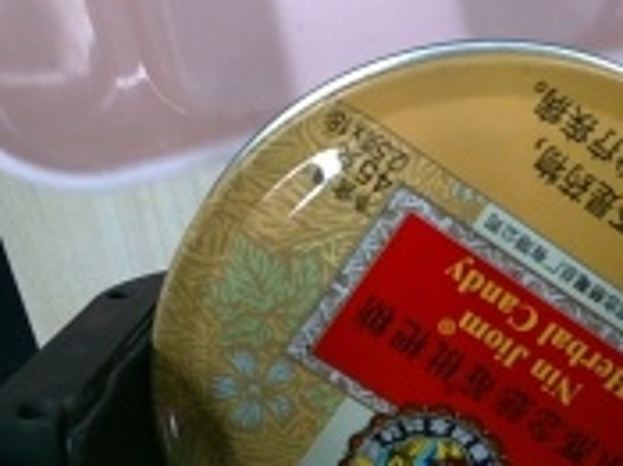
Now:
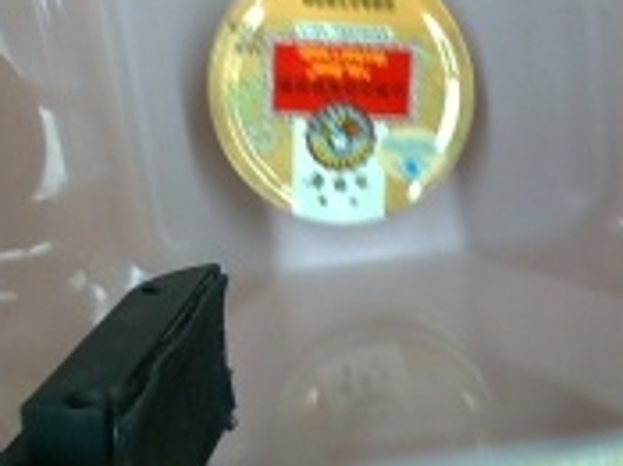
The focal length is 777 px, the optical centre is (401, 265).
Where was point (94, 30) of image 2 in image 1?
out of view
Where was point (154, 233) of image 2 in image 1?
[176, 76]
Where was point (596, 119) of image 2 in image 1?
out of view
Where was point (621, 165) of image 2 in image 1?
out of view
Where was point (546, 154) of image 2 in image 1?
out of view
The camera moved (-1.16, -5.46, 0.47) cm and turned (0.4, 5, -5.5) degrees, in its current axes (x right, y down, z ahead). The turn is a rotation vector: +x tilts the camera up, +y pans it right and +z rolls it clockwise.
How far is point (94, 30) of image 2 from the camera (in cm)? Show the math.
Match in image 1: out of view, so can't triangulate
Depth by eye ≈ 21.6 cm
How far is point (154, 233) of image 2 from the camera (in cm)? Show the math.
Match in image 1: (176, 76)
Lens distortion: small
Without the rotation = (176, 76) rotated by (-0.4, -5, 5.5) degrees = (121, 52)
Shift in y = 52 - 233 = -181 px
Pixels from centre = 52 - 265 = -213 px
Depth = (focal length · move down - pixels from centre · move ahead) / shift = (777 · (-5.46) - (-213) · 0.47) / (-181) = (-4242.42 - (-100.11)) / (-181) = -4142.31 / (-181) = 22.9 cm
